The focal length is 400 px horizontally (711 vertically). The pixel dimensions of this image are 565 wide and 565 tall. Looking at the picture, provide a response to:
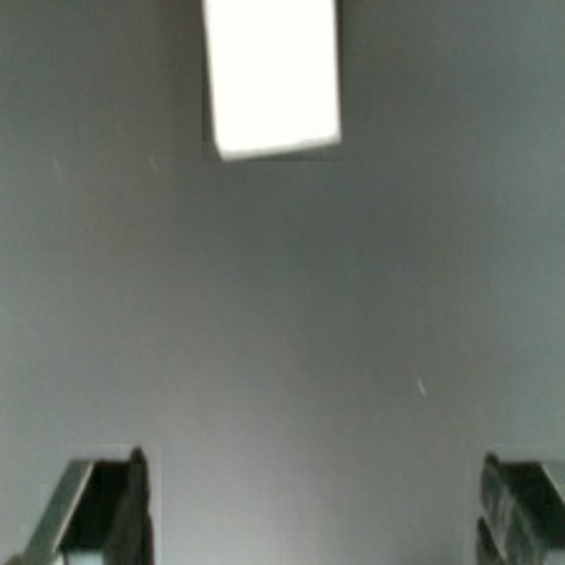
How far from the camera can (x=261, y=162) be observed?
132 mm

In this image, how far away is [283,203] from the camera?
133mm

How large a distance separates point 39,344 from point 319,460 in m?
0.105

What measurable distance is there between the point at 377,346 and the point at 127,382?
0.090 m

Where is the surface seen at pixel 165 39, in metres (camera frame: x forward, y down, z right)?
(0.130, -0.044, -0.040)

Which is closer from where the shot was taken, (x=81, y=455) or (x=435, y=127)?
(x=435, y=127)

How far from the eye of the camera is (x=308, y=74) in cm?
10.0

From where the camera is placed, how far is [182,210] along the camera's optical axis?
137mm

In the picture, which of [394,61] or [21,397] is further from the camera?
[21,397]

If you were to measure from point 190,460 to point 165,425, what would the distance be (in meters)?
0.012

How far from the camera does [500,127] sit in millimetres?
125

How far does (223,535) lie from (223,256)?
0.060 m

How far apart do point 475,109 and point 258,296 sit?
7.8 cm

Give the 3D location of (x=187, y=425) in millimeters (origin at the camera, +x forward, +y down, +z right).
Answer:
(146, 30, -36)

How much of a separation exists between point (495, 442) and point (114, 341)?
13.5cm

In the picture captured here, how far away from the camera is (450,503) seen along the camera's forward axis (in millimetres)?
142

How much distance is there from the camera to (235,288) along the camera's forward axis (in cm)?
13.8

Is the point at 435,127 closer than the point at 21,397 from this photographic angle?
Yes

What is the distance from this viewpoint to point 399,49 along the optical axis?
12.5cm

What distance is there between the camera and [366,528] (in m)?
0.145

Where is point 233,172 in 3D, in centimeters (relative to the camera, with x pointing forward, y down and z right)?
(13.4, -2.0, -1.8)
